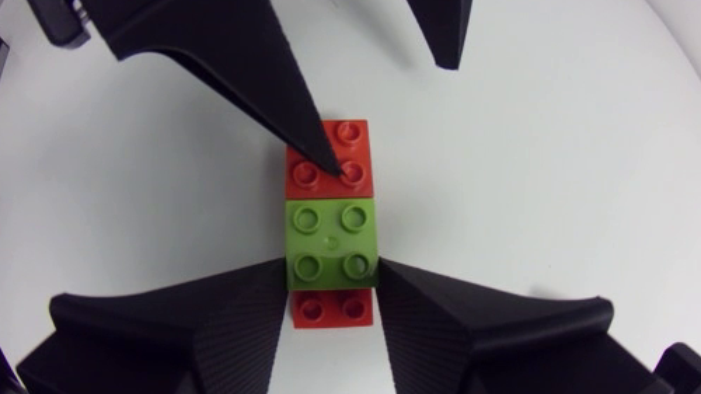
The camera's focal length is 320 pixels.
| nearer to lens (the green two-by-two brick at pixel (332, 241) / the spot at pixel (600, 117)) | The green two-by-two brick at pixel (332, 241) |
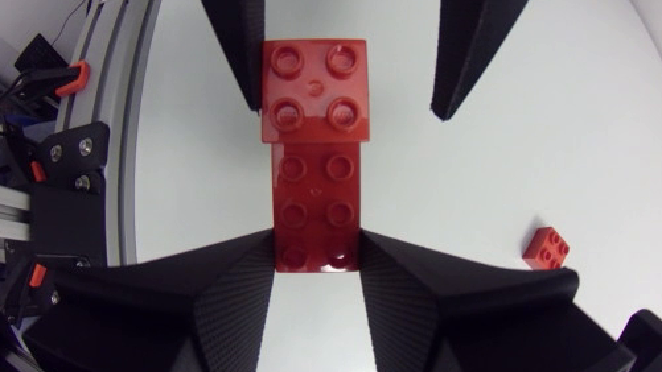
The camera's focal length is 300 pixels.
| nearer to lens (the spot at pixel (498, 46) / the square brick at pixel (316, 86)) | The spot at pixel (498, 46) |
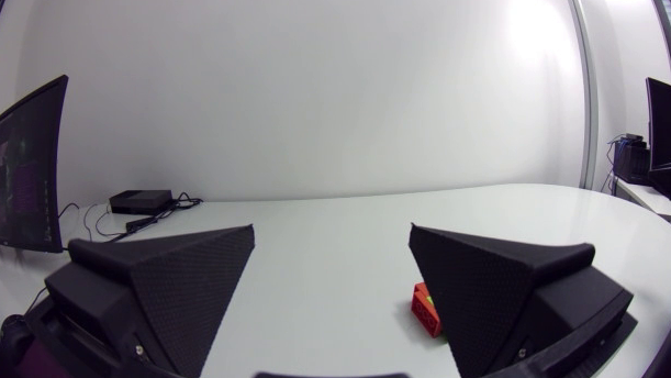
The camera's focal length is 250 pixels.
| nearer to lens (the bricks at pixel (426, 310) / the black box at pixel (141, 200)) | The bricks |
